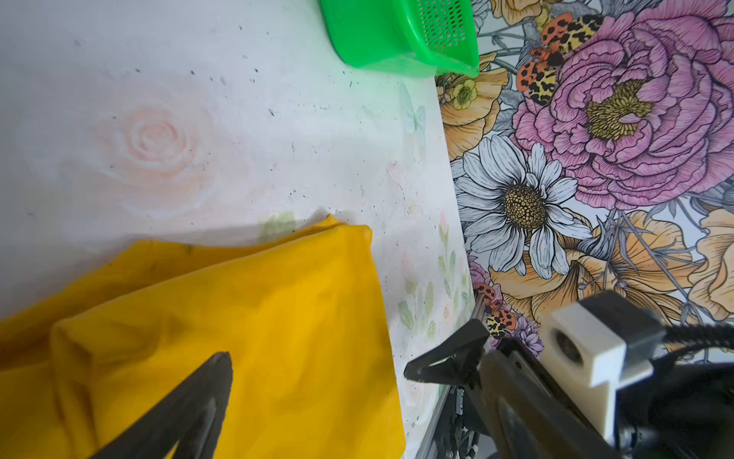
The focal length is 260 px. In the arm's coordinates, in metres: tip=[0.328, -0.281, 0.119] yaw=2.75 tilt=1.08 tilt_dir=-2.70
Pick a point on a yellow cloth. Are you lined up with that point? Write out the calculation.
Yellow cloth: at (281, 303)
Spot straight below the gripper: (244, 345)
Error right in the image: about 0.022 m
Error up in the image: about 0.019 m
Image right, in the arm's axes = (cos(yaw), sin(yaw)) = (cos(2.75), sin(2.75)) = (-0.924, 0.382)
Image up, in the arm's axes = (-sin(yaw), cos(yaw)) = (-0.382, -0.924)
Move = error right * image right + error up * image up = 0.022 * (-0.924, 0.382) + 0.019 * (-0.382, -0.924) = (-0.028, -0.009) m
New position = tip + move = (0.328, -0.281) + (-0.028, -0.009) = (0.300, -0.290) m
Distance to move = sqrt((-0.028)^2 + (-0.009)^2) = 0.029 m
Lined up (within 0.02 m)? 0.029 >= 0.02, so no
